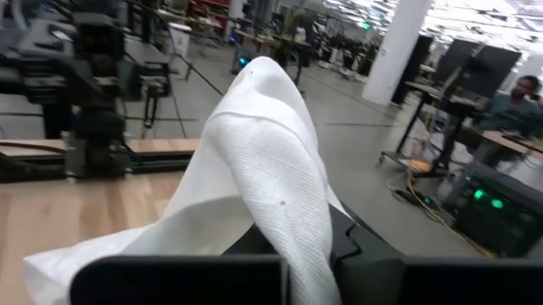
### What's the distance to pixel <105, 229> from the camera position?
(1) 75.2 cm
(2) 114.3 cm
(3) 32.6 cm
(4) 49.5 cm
4

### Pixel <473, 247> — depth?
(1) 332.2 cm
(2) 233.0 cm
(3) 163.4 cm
2

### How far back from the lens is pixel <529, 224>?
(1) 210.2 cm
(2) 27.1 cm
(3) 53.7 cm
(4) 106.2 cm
1

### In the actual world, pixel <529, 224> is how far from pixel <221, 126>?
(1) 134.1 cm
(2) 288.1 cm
2

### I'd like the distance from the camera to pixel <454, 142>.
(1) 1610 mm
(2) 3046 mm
2

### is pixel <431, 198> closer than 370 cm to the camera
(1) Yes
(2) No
1

